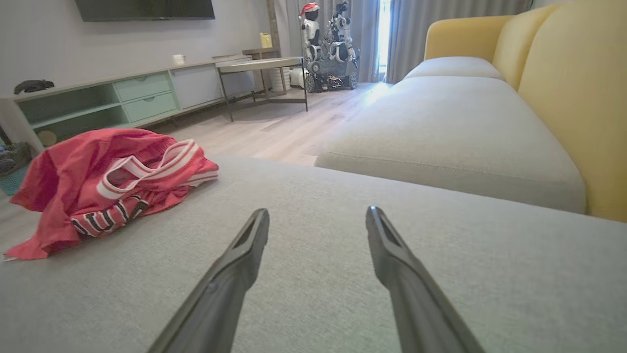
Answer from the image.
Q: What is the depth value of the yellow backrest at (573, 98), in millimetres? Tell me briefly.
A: The yellow backrest at (573, 98) lies at roughly 559mm from the camera.
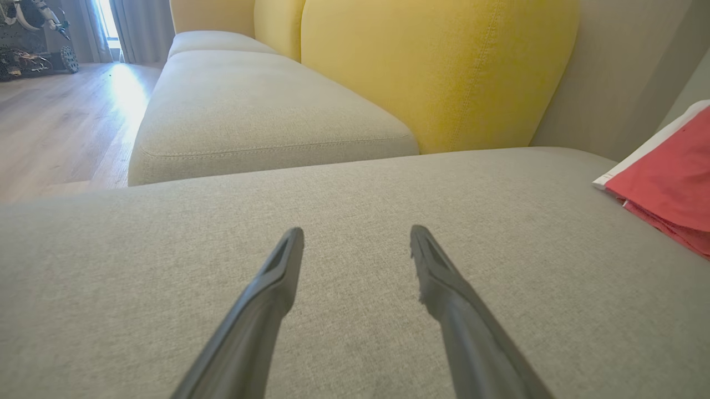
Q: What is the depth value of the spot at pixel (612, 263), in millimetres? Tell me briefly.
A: The spot at pixel (612, 263) lies at roughly 216mm from the camera.
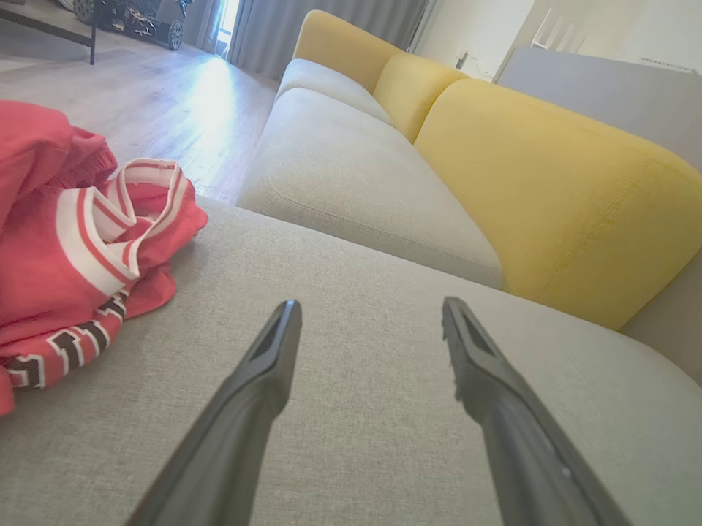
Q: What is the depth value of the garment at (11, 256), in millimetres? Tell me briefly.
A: The garment at (11, 256) lies at roughly 175mm from the camera.
